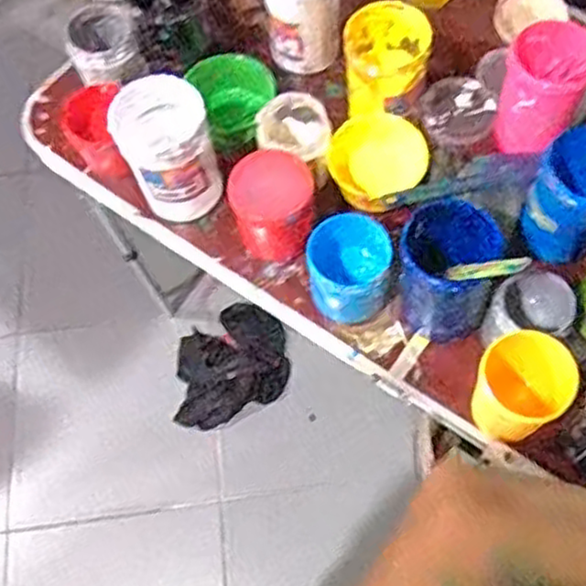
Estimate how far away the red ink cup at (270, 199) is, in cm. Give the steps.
Edges: (270, 149), (270, 262)
True size ≈ 12.7 cm
Size in pixels = 262 − 149 = 113 px
Focal length ≈ 730 px
Distance from the camera = focal length × true size ÷ size in pixels = 730 × 12.7 ÷ 113 = 82.0 cm
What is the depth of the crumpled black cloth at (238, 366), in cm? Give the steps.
Edges: (231, 304), (231, 420)
True size ≈ 23.3 cm
Size in pixels = 420 − 304 = 116 px
Distance from the camera = focal length × true size ÷ size in pixels = 730 × 23.3 ÷ 116 = 146.6 cm
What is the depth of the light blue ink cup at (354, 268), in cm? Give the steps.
Edges: (349, 212), (349, 324)
True size ≈ 12.3 cm
Size in pixels = 324 − 212 = 112 px
Distance from the camera = focal length × true size ÷ size in pixels = 730 × 12.3 ÷ 112 = 80.2 cm
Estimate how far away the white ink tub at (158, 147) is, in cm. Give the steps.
Edges: (134, 80), (206, 214)
True size ≈ 16.9 cm
Size in pixels = √((206 − 134)² + (214 − 80)²) = 152 px
Distance from the camera = focal length × true size ÷ size in pixels = 730 × 16.9 ÷ 152 = 81.2 cm
